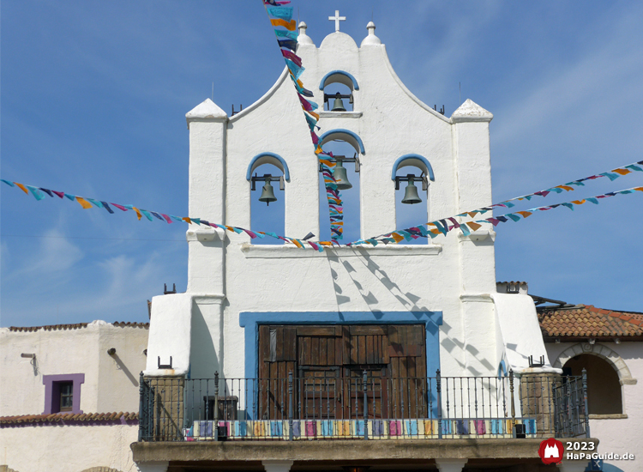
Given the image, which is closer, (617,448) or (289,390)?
(289,390)

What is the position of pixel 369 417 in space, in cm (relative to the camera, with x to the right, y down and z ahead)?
(79, 297, 1305)

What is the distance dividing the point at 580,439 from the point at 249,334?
5.47 meters

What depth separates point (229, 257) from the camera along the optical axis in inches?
541

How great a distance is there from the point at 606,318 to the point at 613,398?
7.91 feet

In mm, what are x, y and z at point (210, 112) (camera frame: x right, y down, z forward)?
(-1974, -2187, 14172)

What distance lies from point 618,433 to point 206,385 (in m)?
8.61

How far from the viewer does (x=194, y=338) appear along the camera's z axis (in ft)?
43.6

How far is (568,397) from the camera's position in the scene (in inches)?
459

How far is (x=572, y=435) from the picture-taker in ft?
38.3

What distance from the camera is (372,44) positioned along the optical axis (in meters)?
14.9

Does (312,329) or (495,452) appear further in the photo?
(312,329)

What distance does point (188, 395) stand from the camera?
42.0 feet

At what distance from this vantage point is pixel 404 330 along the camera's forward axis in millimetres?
13508

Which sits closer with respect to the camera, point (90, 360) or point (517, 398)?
point (517, 398)

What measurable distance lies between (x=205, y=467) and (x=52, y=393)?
9177mm

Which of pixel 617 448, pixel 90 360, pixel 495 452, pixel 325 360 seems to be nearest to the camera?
pixel 495 452

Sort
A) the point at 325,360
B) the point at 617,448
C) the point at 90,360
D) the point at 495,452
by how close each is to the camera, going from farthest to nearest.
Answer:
1. the point at 90,360
2. the point at 617,448
3. the point at 325,360
4. the point at 495,452

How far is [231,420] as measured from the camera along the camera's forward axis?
12391 mm

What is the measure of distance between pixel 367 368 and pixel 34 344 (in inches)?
428

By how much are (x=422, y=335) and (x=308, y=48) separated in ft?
18.4

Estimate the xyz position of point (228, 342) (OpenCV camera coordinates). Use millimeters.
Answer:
(-1564, 1795, 13406)

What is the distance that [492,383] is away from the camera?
43.5 feet
